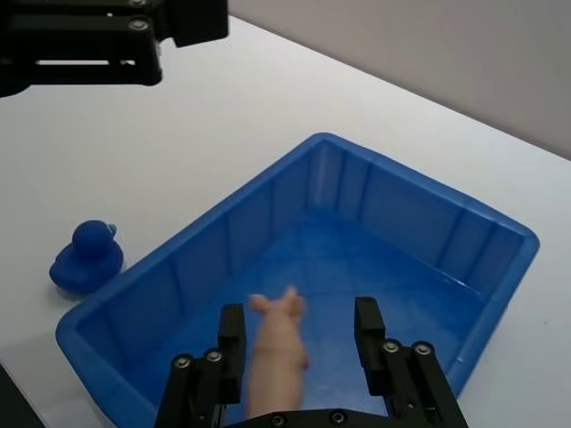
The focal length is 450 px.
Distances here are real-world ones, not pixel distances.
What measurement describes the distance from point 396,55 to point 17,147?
1.455 feet

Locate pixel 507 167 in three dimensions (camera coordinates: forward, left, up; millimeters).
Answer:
(462, -230, 49)

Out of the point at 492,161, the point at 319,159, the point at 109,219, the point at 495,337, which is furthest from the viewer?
the point at 492,161

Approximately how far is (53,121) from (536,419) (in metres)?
0.509

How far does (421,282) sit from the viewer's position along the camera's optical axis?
1.139 feet

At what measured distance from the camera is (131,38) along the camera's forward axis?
123 mm

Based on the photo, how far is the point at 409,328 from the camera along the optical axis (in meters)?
0.320

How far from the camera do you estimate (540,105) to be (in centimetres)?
47.3

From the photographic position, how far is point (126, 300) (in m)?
0.256

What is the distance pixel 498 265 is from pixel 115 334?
0.255 metres

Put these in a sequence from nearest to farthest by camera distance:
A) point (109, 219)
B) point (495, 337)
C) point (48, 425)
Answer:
point (48, 425)
point (495, 337)
point (109, 219)

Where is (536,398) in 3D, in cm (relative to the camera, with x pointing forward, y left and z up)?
(29.1, -16.2, -12.0)

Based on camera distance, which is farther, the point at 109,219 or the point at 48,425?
the point at 109,219

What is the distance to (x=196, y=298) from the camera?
31.3cm

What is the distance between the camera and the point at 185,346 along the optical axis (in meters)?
0.300

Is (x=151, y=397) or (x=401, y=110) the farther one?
(x=401, y=110)

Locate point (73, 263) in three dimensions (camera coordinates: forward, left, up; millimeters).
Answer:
(321, 151, -35)

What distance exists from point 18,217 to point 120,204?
0.084m

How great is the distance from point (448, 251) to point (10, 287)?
1.081 feet

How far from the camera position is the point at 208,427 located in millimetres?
120

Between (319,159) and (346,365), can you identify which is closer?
(346,365)

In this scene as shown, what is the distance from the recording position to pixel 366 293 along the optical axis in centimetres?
33.9

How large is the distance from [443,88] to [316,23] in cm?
19.9
